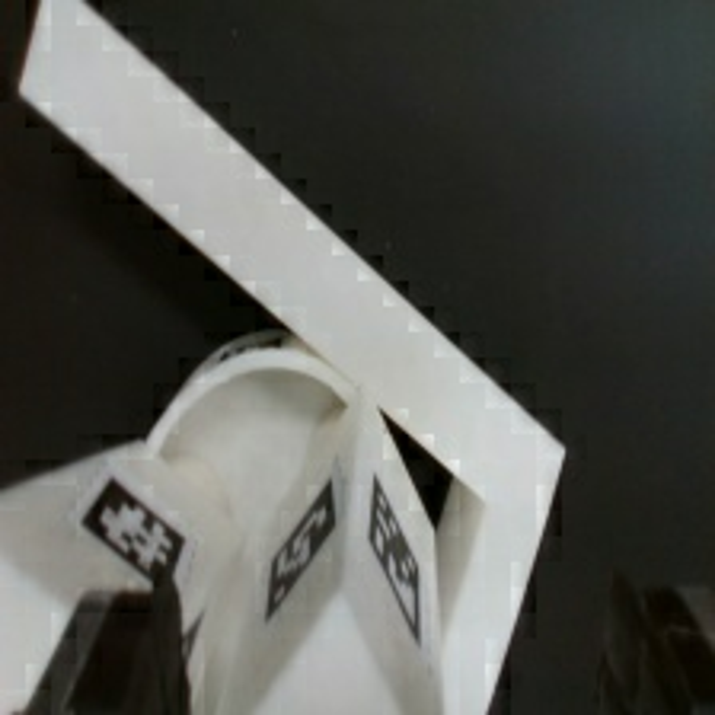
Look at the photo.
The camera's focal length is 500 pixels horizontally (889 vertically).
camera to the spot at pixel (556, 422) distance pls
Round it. 19 centimetres
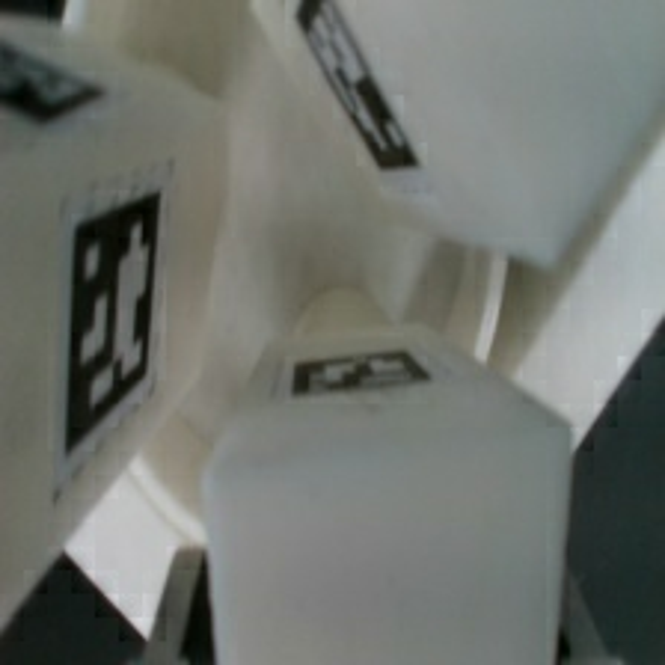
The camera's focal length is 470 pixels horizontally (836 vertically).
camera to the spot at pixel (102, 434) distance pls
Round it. 8 centimetres
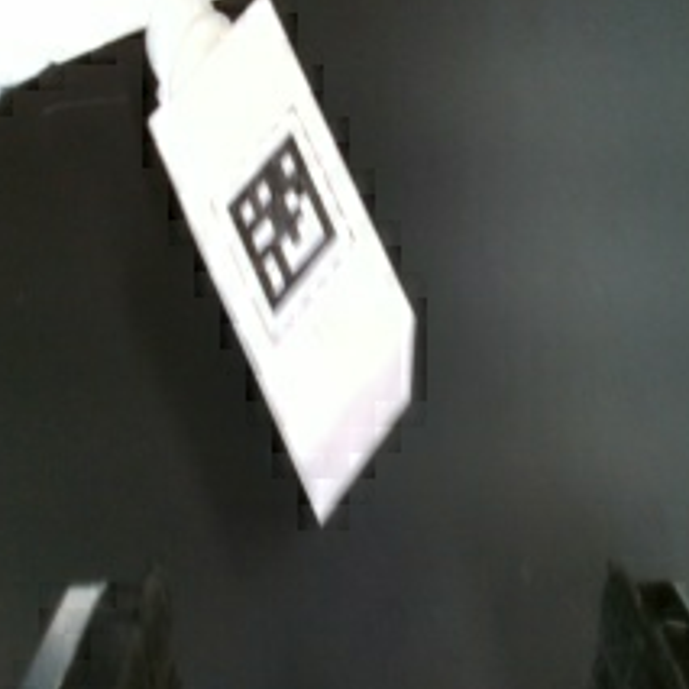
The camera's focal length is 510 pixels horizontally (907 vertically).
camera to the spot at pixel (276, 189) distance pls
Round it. 13 centimetres
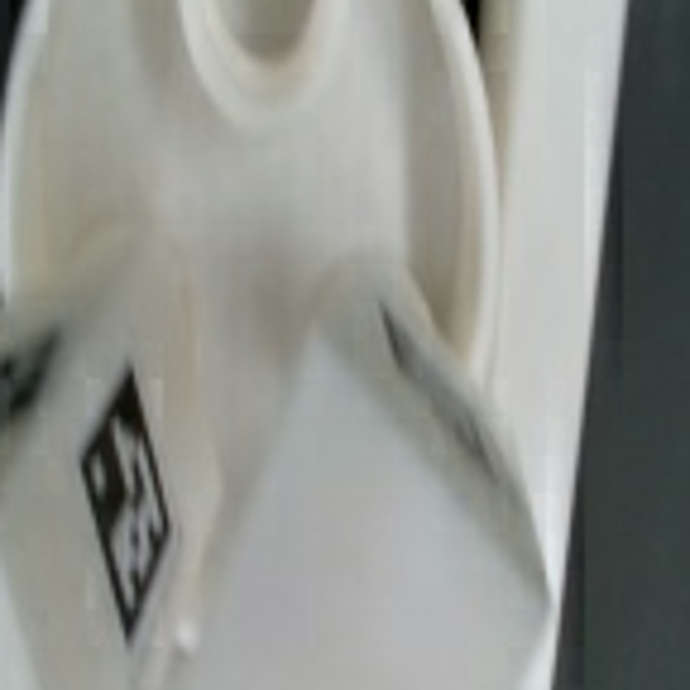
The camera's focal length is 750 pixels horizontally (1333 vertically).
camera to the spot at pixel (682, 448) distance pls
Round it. 20 centimetres
